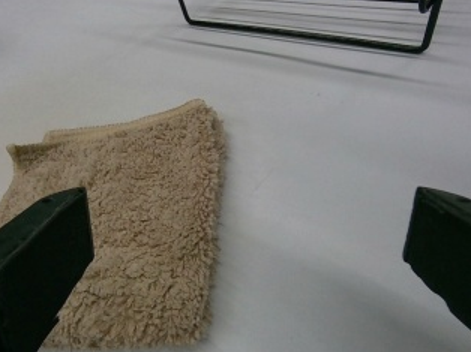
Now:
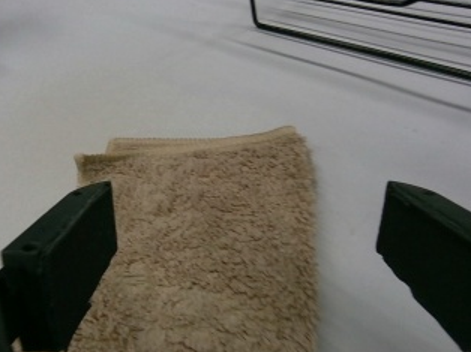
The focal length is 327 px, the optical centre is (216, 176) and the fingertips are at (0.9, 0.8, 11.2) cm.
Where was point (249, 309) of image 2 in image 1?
[149, 256]
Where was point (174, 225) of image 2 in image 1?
[94, 196]
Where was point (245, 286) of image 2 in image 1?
[148, 238]
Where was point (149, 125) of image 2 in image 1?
[86, 118]
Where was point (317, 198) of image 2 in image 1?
[223, 160]
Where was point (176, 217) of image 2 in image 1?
[96, 190]
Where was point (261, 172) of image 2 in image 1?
[173, 142]
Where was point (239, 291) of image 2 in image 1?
[142, 243]
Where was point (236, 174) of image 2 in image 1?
[150, 146]
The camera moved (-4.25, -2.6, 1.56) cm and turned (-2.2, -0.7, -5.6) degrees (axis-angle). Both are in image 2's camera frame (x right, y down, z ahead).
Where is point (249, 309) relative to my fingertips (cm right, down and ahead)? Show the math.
Same point in image 1: (149, 256)
Lens distortion: small
Corrected for the turn = (149, 256) rotated by (2.2, 0.7, 5.6) degrees = (147, 236)
Parallax in x = 147 - 249 = -102 px
Pixels from centre = 147 - 216 = -69 px
Depth = (focal length * move right - pixels from centre * move ahead) / parallax = (327 * (-4.25) - (-69) * 1.56) / (-102) = (-1389.75 - (-107.64)) / (-102) = -1282.11 / (-102) = 12.6 cm
Right of the camera = (x - centre x) * depth / focal length = (249 - 216) * 12.6 / 327 = 1.3 cm
Down from the camera = (y - centre y) * depth / focal length = (309 - 176) * 12.6 / 327 = 5.1 cm
From the fingertips = (right, down, depth) - fingertips = (1.3, 5.1, 12.6) - (0.9, 0.8, 11.2) = (0.4, 4.3, 1.4) cm
Between the fingers? no
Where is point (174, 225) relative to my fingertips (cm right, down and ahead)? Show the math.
Same point in image 1: (94, 196)
Lens distortion: small
Corrected for the turn = (94, 196) rotated by (2.2, 0.7, 5.6) degrees = (98, 172)
Parallax in x = 98 - 174 = -76 px
Pixels from centre = 98 - 216 = -118 px
Depth = (focal length * move right - pixels from centre * move ahead) / parallax = (327 * (-4.25) - (-118) * 1.56) / (-76) = (-1389.75 - (-184.08)) / (-76) = -1205.67 / (-76) = 15.9 cm
Right of the camera = (x - centre x) * depth / focal length = (174 - 216) * 15.9 / 327 = -2.0 cm
Down from the camera = (y - centre y) * depth / focal length = (225 - 176) * 15.9 / 327 = 2.4 cm
From the fingertips = (right, down, depth) - fingertips = (-2.0, 2.4, 15.9) - (0.9, 0.8, 11.2) = (-2.9, 1.6, 4.7) cm
Between the fingers? no
